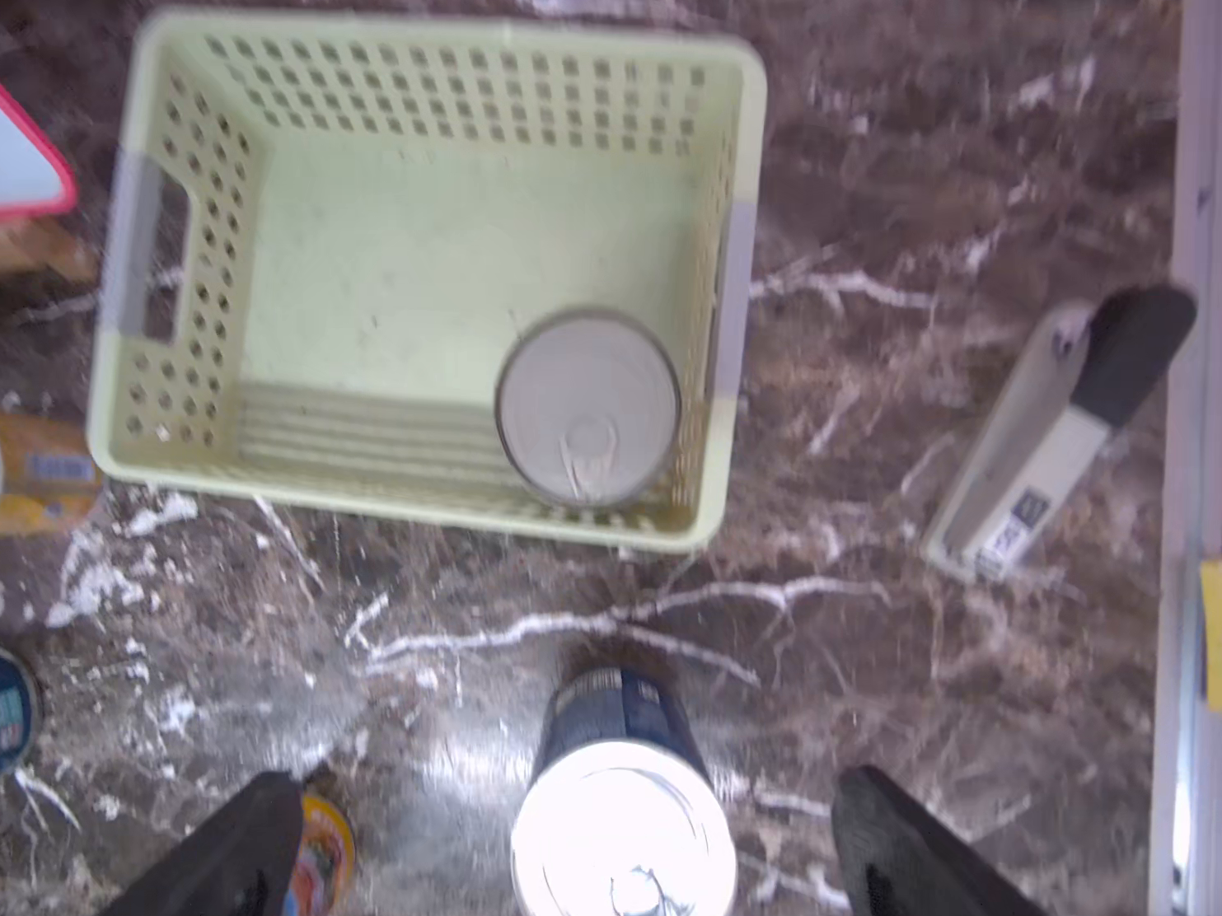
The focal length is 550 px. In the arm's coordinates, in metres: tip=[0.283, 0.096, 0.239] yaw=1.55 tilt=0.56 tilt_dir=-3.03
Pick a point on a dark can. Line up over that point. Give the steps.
Dark can: pixel (624, 852)
Going straight down, the gripper lands at: (595, 618)
Offset right in the image ≈ 0.013 m
Offset up in the image ≈ -0.071 m
Image right, in the arm's axes = (cos(yaw), sin(yaw)) = (cos(1.55), sin(1.55)) = (0.021, 1.000)
Image up, in the arm's axes = (-sin(yaw), cos(yaw)) = (-1.000, 0.021)
Move = offset right · image right + offset up · image up = 0.013 · (0.021, 1.000) + (-0.071) · (-1.000, 0.021) = (0.071, 0.012) m
Goal = tip + move = (0.283, 0.096) + (0.071, 0.012) = (0.354, 0.108) m
Length of the move = √(0.071² + 0.012²) = 0.072 m
Lined up already (within 0.02 m)? 0.072 ≥ 0.02, so no
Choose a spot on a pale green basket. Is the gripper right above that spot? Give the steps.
Pale green basket: pixel (437, 179)
Going straight down, the gripper lands at: (595, 618)
Offset right in the image ≈ -0.096 m
Offset up in the image ≈ 0.246 m
Image right, in the arm's axes = (cos(yaw), sin(yaw)) = (cos(1.55), sin(1.55)) = (0.021, 1.000)
Image up, in the arm's axes = (-sin(yaw), cos(yaw)) = (-1.000, 0.021)
Move = offset right · image right + offset up · image up = -0.096 · (0.021, 1.000) + 0.246 · (-1.000, 0.021) = (-0.248, -0.091) m
Goal = tip + move = (0.283, 0.096) + (-0.248, -0.091) = (0.035, 0.005) m
Length of the move = √((-0.248)² + (-0.091)²) = 0.264 m
Lined up (within 0.02 m)? 0.264 ≥ 0.02, so no
